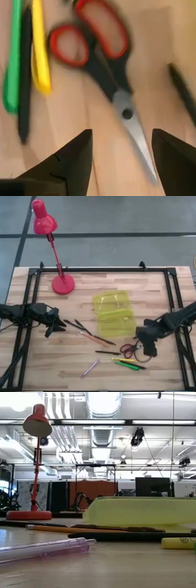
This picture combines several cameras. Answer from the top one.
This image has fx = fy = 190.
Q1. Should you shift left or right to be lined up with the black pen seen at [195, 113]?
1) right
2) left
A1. 1

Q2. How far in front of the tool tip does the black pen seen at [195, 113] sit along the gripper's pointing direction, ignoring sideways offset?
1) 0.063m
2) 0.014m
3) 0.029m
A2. 1

